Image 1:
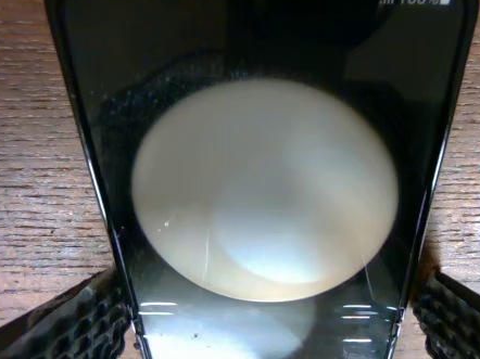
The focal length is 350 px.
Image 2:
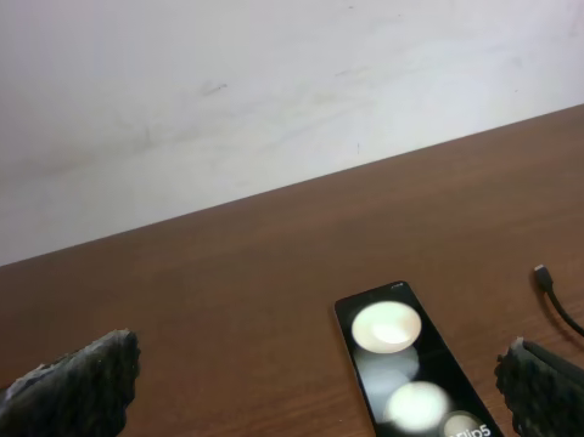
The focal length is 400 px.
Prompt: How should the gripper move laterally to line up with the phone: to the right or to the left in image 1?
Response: Right.

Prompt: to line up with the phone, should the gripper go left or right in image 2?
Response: Right.

